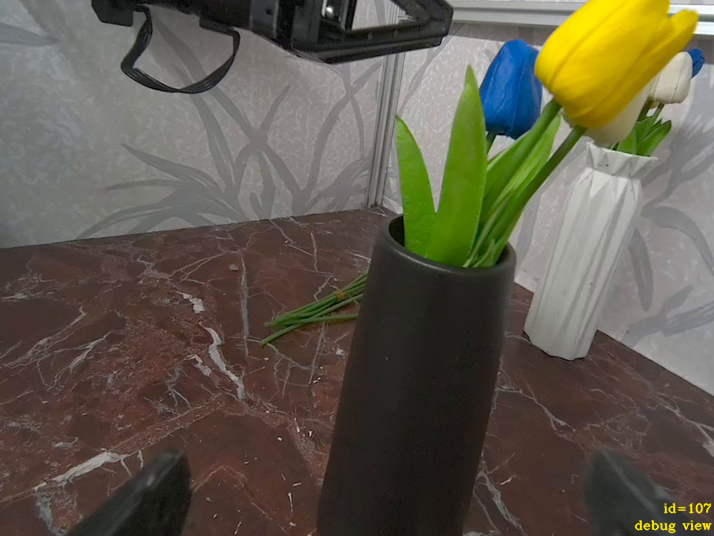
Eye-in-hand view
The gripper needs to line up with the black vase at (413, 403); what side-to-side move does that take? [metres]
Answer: right: 0.017
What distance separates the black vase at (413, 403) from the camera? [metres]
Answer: 0.196
